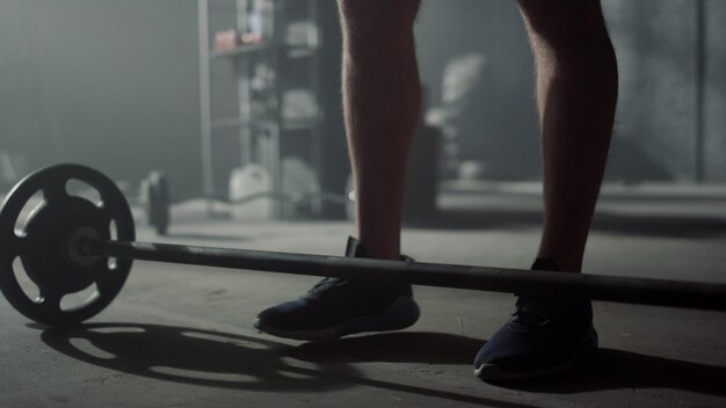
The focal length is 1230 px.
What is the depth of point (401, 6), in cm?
218.6
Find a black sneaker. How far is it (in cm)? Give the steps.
Location: (342, 308)
Edges: (254, 323), (412, 297)
Apparent size = √((412 − 254)² + (323 − 297)²) = 160 px
Real size ≈ 28.2 cm
Distance from the camera = focal length × real size / apparent size = 1230 × 28.2 / 160 = 216.8 cm
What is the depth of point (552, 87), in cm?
202.8
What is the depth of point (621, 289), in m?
1.755
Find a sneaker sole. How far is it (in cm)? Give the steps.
Location: (357, 325)
Edges: (258, 329), (420, 313)
Apparent size = √((420 − 258)² + (329 − 313)²) = 163 px
Real size ≈ 29.3 cm
Distance from the camera = focal length × real size / apparent size = 1230 × 29.3 / 163 = 221.1 cm
